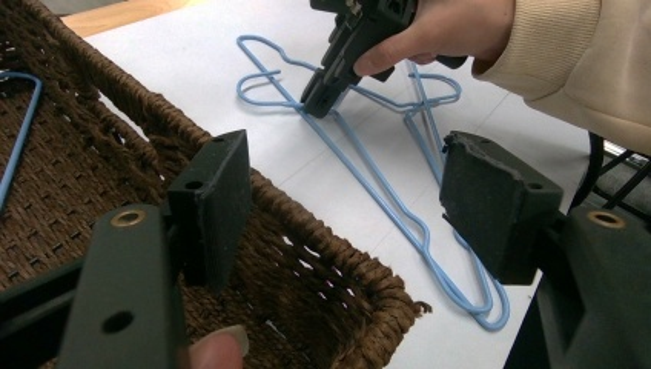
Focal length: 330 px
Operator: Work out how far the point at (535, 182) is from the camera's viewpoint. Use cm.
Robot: 7.8 centimetres.
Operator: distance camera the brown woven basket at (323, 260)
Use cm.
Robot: Close to 12.2 centimetres.
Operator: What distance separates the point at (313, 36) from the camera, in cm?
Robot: It's about 43.4 centimetres away.
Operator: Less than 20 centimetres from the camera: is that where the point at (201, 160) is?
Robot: Yes.
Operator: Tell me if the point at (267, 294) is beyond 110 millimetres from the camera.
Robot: Yes.
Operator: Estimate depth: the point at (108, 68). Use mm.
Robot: 169 millimetres.
